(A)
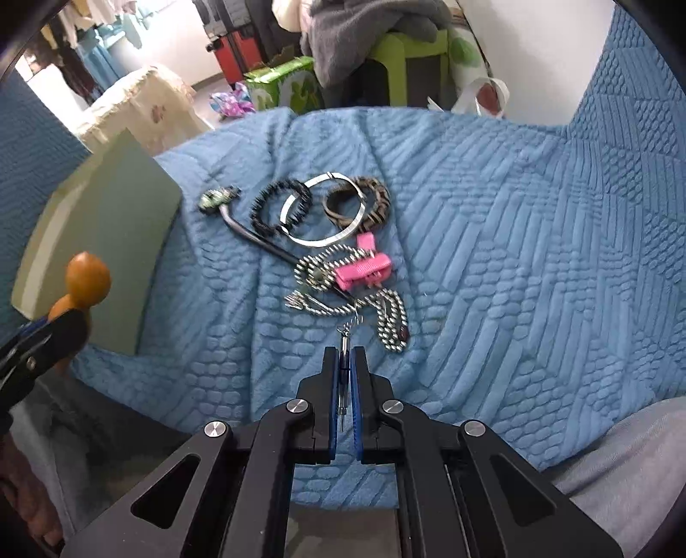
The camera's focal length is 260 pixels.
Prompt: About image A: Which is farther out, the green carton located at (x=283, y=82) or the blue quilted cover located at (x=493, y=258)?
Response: the green carton

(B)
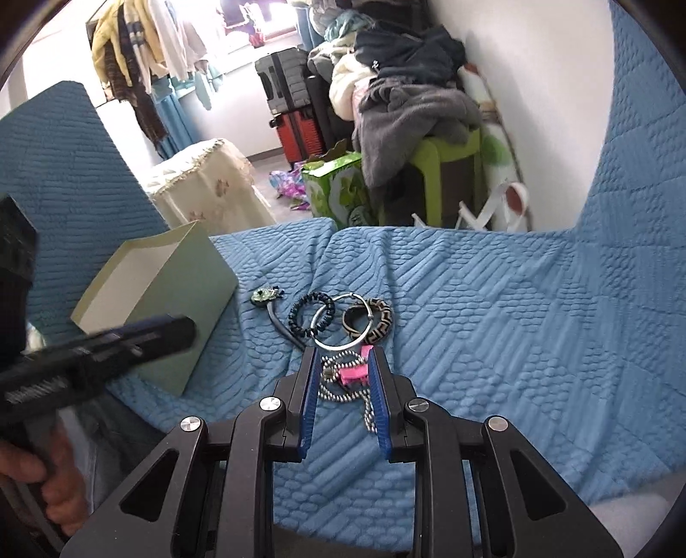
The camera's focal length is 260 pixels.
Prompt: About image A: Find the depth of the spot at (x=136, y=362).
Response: 173 millimetres

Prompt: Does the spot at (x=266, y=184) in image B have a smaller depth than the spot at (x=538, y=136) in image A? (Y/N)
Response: N

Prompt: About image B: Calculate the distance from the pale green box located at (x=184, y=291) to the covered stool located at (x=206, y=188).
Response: 505 millimetres

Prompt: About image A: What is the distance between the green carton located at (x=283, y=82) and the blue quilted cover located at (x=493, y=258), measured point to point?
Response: 654 millimetres

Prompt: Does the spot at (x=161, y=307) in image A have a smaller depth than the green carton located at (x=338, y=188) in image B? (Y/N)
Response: Y

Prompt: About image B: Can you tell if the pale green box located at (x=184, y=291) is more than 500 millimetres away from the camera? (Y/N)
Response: N

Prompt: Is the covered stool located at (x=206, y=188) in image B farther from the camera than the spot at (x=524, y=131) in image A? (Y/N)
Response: Y

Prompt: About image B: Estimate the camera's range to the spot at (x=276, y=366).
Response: 243 millimetres

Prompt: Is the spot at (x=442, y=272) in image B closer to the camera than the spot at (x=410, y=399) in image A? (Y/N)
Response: N

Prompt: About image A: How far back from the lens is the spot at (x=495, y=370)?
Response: 138 millimetres

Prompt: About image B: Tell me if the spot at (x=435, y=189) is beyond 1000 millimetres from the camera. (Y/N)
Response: N

